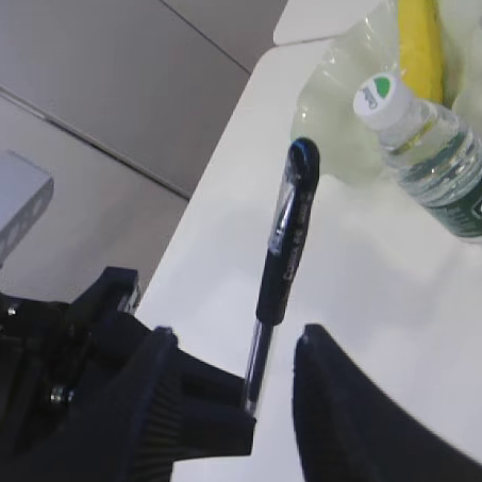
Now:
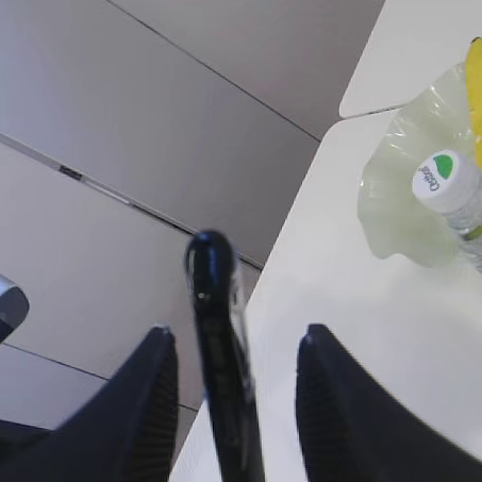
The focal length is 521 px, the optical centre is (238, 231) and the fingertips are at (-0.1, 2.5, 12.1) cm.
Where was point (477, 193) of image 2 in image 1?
[406, 114]
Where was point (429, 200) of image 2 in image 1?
[367, 117]
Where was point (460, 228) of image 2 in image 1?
[389, 145]
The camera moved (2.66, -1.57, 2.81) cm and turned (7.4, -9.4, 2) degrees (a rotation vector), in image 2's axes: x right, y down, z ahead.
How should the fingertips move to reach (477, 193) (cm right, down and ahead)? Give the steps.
In image 1: (406, 114)
Lens distortion: small
Corrected for the turn = (406, 114) rotated by (-7.4, 9.4, -2) degrees = (498, 170)
Shift in y = 170 - 193 = -23 px
Pixels from centre = 170 - 231 = -61 px
Depth = (focal length · move down - pixels from centre · move ahead) / shift = (521 · (-1.57) - (-61) · 2.81) / (-23) = (-817.97 - (-171.41)) / (-23) = -646.56 / (-23) = 28.1 cm
Right of the camera = (x - centre x) · depth / focal length = (477 - 238) · 28.1 / 521 = 12.9 cm
Down from the camera = (y - centre y) · depth / focal length = (193 - 231) · 28.1 / 521 = -2.0 cm
Offset = (right, down, depth) - fingertips = (12.9, -2.0, 28.1) - (-0.1, 2.5, 12.1) = (13.0, -4.5, 16.0) cm
Would closing now pinch that exact spot? no
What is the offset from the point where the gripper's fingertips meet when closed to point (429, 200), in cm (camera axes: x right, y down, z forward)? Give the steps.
In image 1: (367, 117)
Lens distortion: small
Corrected for the turn = (367, 117) rotated by (-7.4, 9.4, -2) degrees = (456, 176)
Shift in x = 456 - 429 = 27 px
Pixels from centre = 456 - 238 = 218 px
Depth = (focal length · move right - pixels from centre · move ahead) / shift = (521 · 2.66 - 218 · 2.81) / 27 = (1385.86 - 612.58) / 27 = 773.28 / 27 = 28.6 cm
Right of the camera = (x - centre x) · depth / focal length = (429 - 238) · 28.6 / 521 = 10.5 cm
Down from the camera = (y - centre y) · depth / focal length = (200 - 231) · 28.6 / 521 = -1.7 cm
Offset = (right, down, depth) - fingertips = (10.5, -1.7, 28.6) - (-0.1, 2.5, 12.1) = (10.6, -4.2, 16.5) cm
Would closing now pinch that exact spot? no
